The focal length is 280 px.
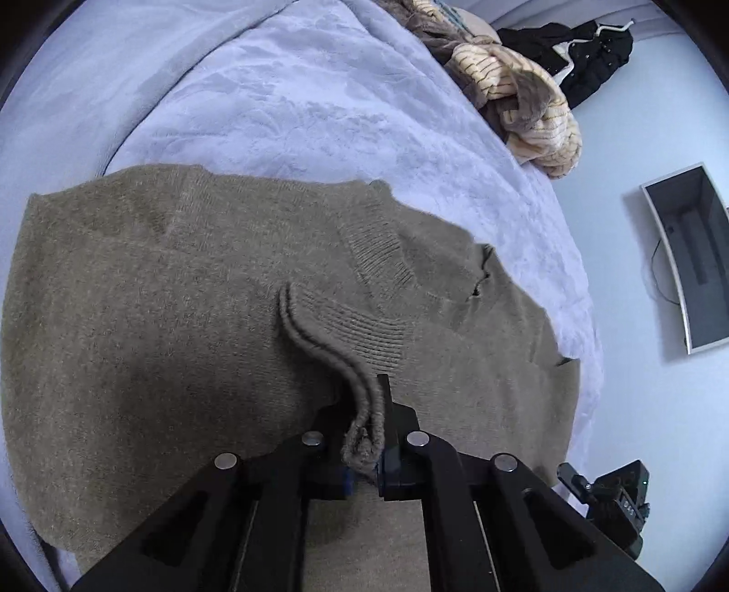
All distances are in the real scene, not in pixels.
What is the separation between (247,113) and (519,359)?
0.952ft

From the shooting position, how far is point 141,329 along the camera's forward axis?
0.083 meters

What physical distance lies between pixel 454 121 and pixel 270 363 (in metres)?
0.324

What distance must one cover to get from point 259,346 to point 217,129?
131 millimetres

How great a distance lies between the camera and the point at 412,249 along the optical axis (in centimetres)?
16.9

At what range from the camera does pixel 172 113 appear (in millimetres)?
108

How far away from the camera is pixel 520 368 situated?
23.0cm

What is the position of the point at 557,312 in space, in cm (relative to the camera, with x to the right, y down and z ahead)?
(24.3, 0.4, 30.4)

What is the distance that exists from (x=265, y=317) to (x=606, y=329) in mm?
1246

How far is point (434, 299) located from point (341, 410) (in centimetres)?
10.5

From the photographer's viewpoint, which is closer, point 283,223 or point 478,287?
point 283,223

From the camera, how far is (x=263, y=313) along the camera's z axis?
0.114 meters

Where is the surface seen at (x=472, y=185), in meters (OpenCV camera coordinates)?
(0.098, -0.117, 0.235)

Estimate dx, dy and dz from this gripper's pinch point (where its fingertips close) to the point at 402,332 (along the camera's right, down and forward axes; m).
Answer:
(0.020, -0.022, 0.028)

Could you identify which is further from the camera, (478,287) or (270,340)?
(478,287)

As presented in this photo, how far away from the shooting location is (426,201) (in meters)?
0.197

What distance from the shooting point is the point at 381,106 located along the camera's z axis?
0.201 meters

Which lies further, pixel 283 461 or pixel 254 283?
pixel 254 283

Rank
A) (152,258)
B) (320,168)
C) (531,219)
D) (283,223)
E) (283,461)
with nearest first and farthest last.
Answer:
(283,461), (152,258), (283,223), (320,168), (531,219)

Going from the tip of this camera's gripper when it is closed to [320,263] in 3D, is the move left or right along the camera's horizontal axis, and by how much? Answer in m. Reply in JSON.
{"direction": "left", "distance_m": 0.023}

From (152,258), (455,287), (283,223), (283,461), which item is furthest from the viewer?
(455,287)

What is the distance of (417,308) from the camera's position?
17.0cm

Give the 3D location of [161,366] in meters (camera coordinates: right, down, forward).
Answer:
(-0.079, 0.022, 0.086)

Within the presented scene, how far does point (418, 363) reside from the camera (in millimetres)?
162

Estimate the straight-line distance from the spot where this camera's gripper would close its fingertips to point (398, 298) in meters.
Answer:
0.055

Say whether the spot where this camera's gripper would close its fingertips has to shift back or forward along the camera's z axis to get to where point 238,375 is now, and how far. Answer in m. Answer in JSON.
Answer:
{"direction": "back", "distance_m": 0.027}

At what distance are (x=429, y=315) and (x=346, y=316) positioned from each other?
0.203ft
